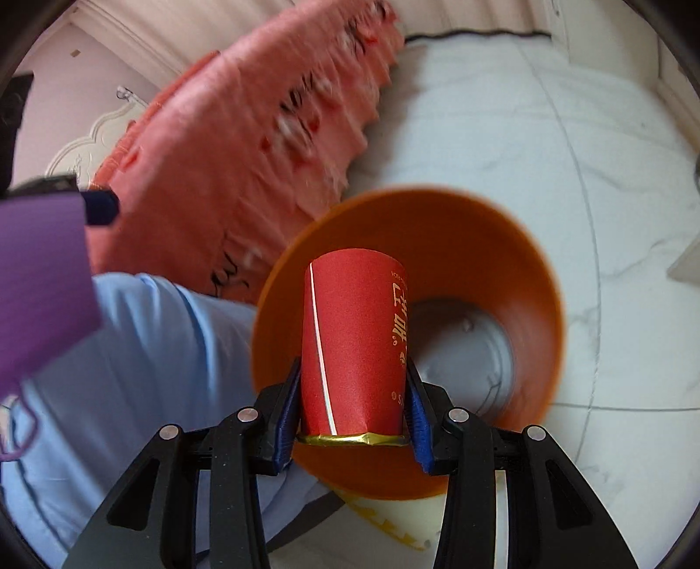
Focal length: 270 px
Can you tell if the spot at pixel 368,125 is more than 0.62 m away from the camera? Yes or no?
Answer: yes
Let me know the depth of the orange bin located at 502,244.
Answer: I'd say 0.189 m.
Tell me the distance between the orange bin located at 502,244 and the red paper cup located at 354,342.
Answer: Looks like 0.160 m.
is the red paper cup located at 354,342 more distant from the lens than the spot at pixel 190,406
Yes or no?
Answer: no
